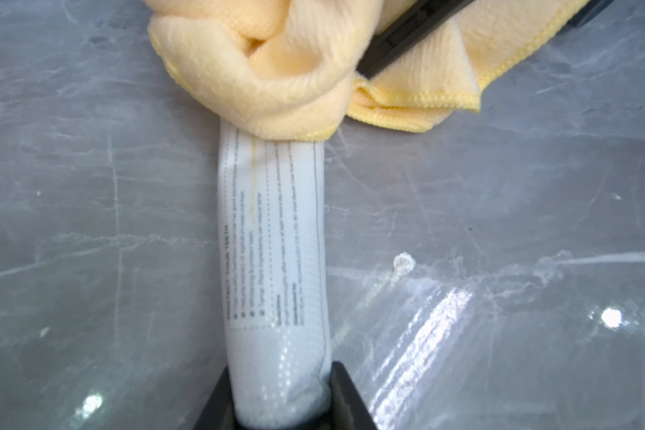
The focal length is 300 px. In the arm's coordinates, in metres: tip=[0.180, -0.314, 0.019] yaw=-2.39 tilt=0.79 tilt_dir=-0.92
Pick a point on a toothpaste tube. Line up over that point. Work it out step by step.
Toothpaste tube: at (273, 248)
Going straight down, the gripper lands at: (285, 379)
Offset right in the picture ≈ -0.006 m
Offset up in the picture ≈ 0.036 m
Picture right, in the arm's axes = (cos(yaw), sin(yaw)) = (cos(-2.39), sin(-2.39)) = (-0.731, -0.683)
Picture up, in the arm's axes = (-sin(yaw), cos(yaw)) = (0.683, -0.731)
Move = offset right · picture right + offset up · picture up = -0.006 · (-0.731, -0.683) + 0.036 · (0.683, -0.731) = (0.029, -0.022) m
Target = tip + move = (0.180, -0.314) + (0.029, -0.022) = (0.209, -0.336) m
Length of the move = √(0.029² + (-0.022)²) = 0.036 m
Lined up to begin with (within 0.02 m)? 0.036 ≥ 0.02, so no
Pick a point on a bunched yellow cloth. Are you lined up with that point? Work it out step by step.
Bunched yellow cloth: at (283, 38)
Going straight down, the gripper lands at: (285, 379)
Offset right in the picture ≈ -0.005 m
Offset up in the picture ≈ 0.088 m
Picture right, in the arm's axes = (cos(yaw), sin(yaw)) = (cos(-2.39), sin(-2.39)) = (-0.731, -0.683)
Picture up, in the arm's axes = (-sin(yaw), cos(yaw)) = (0.683, -0.731)
Move = offset right · picture right + offset up · picture up = -0.005 · (-0.731, -0.683) + 0.088 · (0.683, -0.731) = (0.064, -0.061) m
Target = tip + move = (0.180, -0.314) + (0.064, -0.061) = (0.244, -0.375) m
Length of the move = √(0.064² + (-0.061)²) = 0.088 m
Lined up (within 0.02 m)? 0.088 ≥ 0.02, so no
